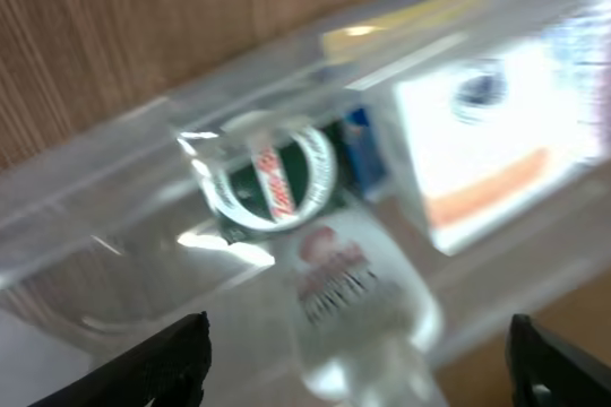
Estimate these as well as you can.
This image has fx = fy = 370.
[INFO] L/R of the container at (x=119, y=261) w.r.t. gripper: Left
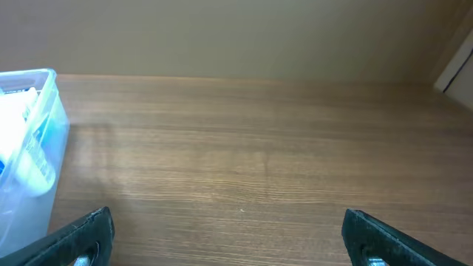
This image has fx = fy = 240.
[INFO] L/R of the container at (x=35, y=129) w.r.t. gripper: Left
